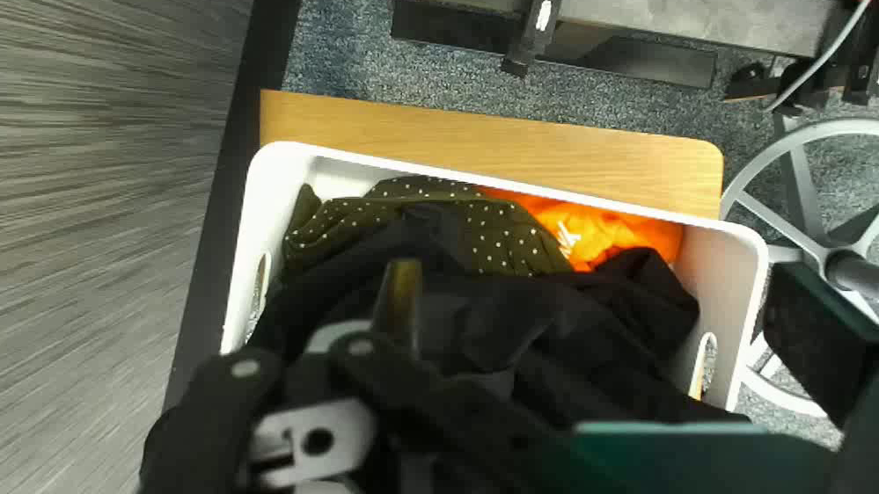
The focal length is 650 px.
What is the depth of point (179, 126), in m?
0.849
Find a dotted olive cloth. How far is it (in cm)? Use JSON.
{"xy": [509, 243], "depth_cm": 55.9}
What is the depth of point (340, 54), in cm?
129.5
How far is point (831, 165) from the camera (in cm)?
132.4
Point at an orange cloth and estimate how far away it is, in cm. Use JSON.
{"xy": [595, 232], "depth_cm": 57.3}
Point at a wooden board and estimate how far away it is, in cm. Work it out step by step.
Pixel: (653, 170)
Opposite edges: (261, 105), (721, 181)
Size in pixels = √((721 - 261)² + (181 - 105)²) = 466 px
Real size ≈ 45.0 cm
Distance from the camera = focal length × real size / size in pixels = 650 × 45.0 / 466 = 62.8 cm
